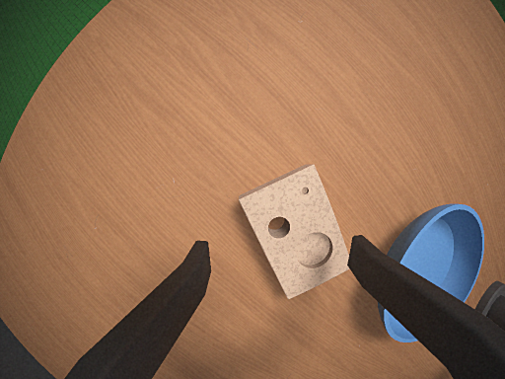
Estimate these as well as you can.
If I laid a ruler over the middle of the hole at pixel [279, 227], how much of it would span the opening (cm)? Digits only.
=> 1.5
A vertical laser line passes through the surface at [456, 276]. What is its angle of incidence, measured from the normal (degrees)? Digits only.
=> 61
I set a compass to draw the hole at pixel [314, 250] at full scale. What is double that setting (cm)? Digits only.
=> 2.7
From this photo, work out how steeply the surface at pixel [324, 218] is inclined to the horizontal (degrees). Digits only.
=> 0
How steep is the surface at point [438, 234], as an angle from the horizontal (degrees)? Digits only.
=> 0
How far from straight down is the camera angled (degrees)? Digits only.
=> 6
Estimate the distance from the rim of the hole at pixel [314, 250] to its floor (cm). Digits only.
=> 0.6
